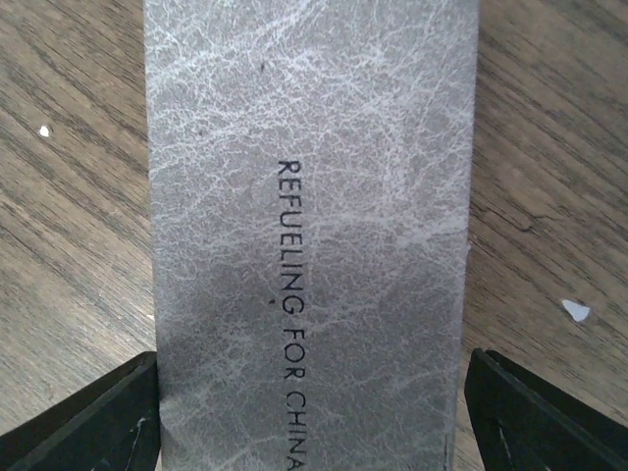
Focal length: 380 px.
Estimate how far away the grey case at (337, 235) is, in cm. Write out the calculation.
Physical span ≈ 6.3 cm
Edges: (153, 235), (466, 235)
Span in the image = 466 − 153 = 313 px
Depth = focal length × physical span / span in the image = 380 × 6.3 / 313 = 7.6 cm
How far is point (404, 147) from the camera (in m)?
0.07
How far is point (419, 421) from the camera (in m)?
0.08
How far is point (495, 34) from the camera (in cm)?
10.2
